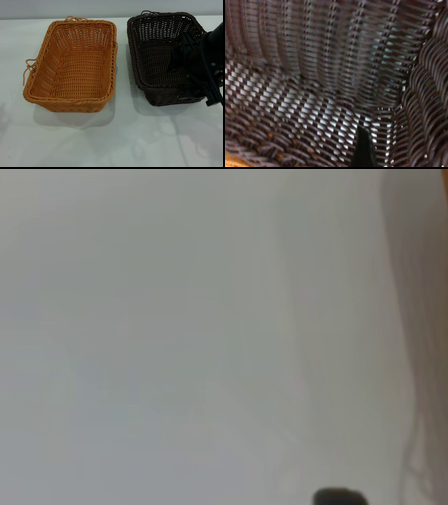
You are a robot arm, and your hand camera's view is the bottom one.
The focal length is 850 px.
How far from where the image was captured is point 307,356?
0.49 m

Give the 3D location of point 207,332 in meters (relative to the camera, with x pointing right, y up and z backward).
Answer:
(-0.010, 0.002, -0.490)

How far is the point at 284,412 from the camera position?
1.556 feet

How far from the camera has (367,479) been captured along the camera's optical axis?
461mm

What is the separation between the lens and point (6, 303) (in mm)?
495

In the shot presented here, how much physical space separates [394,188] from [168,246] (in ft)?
0.47

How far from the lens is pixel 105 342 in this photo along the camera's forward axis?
0.49 meters

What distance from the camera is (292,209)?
1.703 feet

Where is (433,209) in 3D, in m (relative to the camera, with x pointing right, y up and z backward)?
(0.126, 0.077, -0.521)

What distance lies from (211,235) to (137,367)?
9.4 centimetres

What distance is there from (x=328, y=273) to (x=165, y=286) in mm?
96

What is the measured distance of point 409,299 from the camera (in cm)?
50.0

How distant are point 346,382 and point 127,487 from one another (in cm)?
13.5

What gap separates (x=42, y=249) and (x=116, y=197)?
0.06m

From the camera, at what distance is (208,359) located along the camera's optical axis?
19.09 inches

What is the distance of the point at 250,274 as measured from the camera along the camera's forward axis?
50.4 cm

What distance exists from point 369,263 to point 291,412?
104 mm

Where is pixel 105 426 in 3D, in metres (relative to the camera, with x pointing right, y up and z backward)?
(-0.065, -0.049, -0.470)
